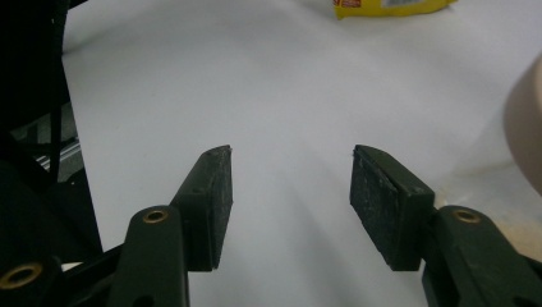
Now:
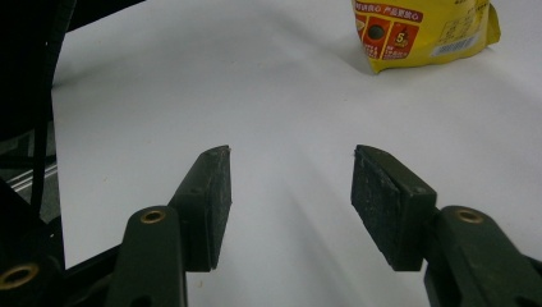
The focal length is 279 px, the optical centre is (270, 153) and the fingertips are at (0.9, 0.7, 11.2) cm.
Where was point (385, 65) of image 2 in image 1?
[346, 13]
